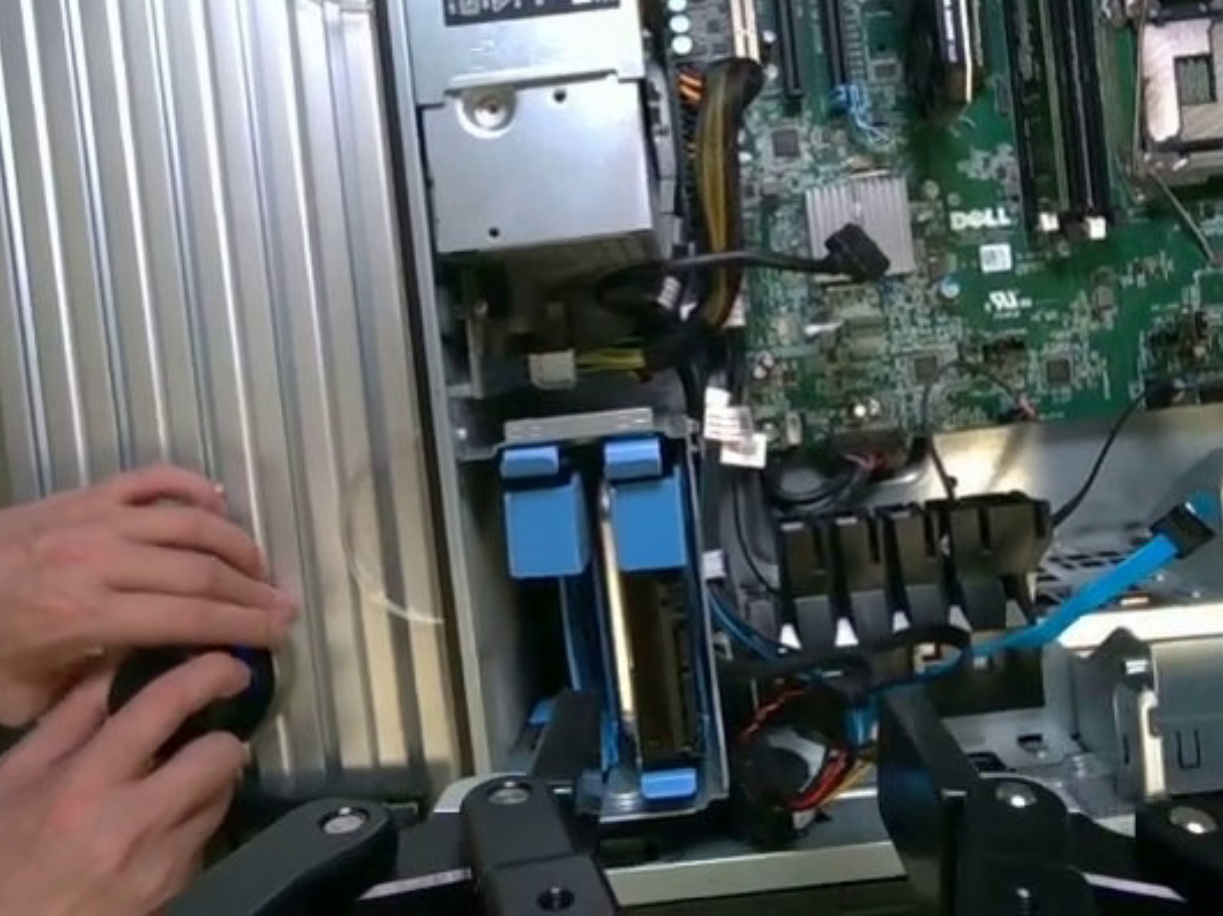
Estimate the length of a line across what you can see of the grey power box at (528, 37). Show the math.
Actual size ≈ 6.6 cm
Edges: (411, 48), (641, 27)
Apparent size = sqrt((641 - 411)^2 + (48 - 27)^2) = 231 px
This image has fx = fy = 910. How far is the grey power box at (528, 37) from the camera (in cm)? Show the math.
Distance from the camera = focal length * actual size / apparent size = 910 * 6.6 / 231 = 26.0 cm
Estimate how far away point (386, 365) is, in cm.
43.7
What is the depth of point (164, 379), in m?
0.440
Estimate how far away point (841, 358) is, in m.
0.408
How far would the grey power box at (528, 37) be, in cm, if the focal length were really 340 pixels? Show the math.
Distance from the camera = focal length * actual size / apparent size = 340 * 6.6 / 231 = 9.7 cm
